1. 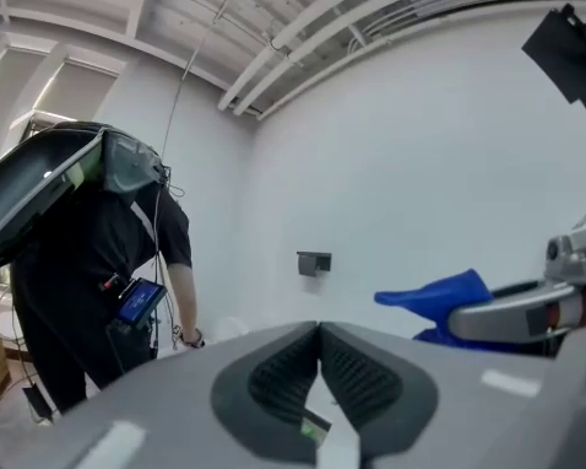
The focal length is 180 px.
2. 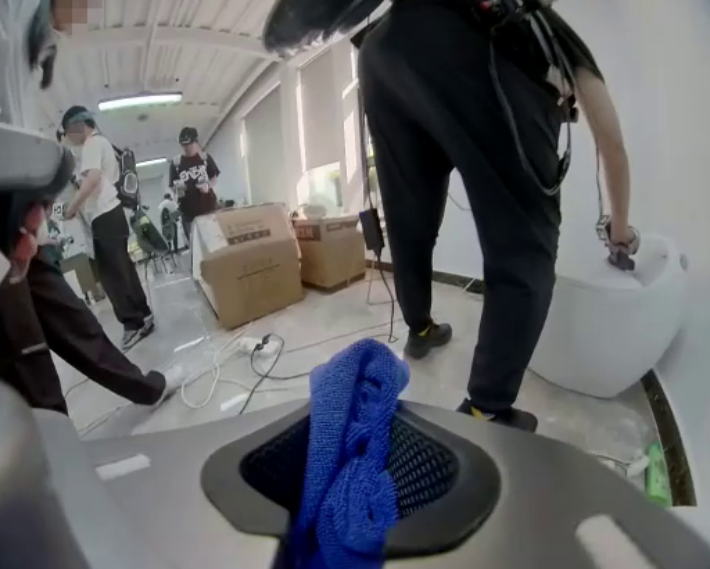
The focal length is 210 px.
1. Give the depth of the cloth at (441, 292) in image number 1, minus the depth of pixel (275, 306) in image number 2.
-117 centimeters
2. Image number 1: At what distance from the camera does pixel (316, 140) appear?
around 123 centimeters
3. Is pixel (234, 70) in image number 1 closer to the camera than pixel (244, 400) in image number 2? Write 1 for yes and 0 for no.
0
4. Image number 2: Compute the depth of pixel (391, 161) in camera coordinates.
around 49 centimeters
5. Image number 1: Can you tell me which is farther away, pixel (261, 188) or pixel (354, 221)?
pixel (261, 188)
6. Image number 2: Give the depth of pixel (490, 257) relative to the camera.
around 36 centimeters
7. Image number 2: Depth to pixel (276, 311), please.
around 131 centimeters
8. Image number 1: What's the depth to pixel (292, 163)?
around 138 centimeters
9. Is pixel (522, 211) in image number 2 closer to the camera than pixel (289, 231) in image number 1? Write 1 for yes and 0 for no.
1
